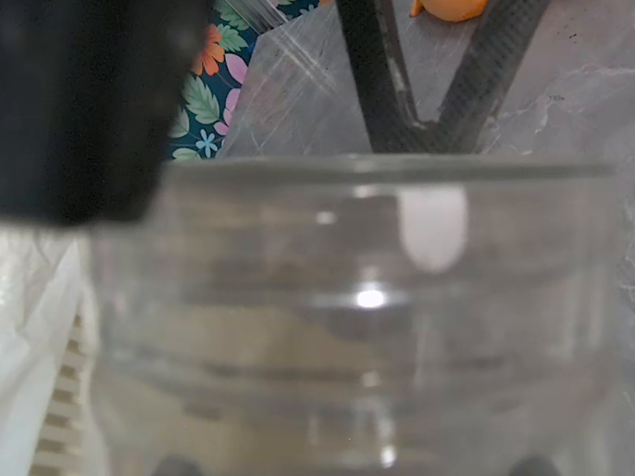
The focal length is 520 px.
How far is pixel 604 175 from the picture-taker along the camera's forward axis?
32.5 centimetres

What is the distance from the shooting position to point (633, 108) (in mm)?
346

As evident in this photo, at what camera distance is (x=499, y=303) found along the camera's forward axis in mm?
66

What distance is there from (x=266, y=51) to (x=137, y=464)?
737 mm

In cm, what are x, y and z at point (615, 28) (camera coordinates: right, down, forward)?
(23.7, -15.6, 38.1)

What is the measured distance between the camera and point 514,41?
0.322 ft

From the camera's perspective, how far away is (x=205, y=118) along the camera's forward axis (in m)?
0.694

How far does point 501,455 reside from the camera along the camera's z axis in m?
0.055

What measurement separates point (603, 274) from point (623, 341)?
40 millimetres

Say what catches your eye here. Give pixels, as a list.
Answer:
- wider jar (354, 320)

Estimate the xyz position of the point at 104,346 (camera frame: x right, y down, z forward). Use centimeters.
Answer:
(-2.6, 1.2, 6.9)

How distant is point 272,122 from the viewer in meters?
0.657

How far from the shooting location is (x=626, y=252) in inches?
12.28
